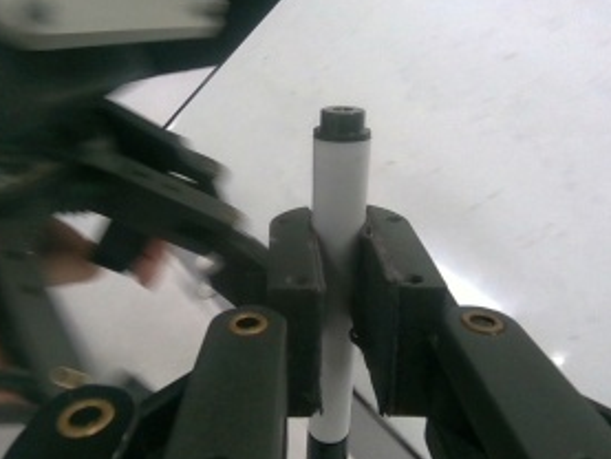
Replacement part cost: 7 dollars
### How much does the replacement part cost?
The replacement part costs 7 dollars.

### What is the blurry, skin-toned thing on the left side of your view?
It looks like part of a person's hand.

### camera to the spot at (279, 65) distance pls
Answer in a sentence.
The picture puts the spot at (279, 65) at a depth of 334 millimetres.

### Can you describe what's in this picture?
My dark gripper jaws are holding a white, marker-like cylinder with dark ends upright over a pale, shiny surface, with blurry dark machinery and part of a hand on the left.

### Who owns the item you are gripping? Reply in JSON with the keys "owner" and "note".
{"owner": null, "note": "I can't tell who owns it from the photo."}

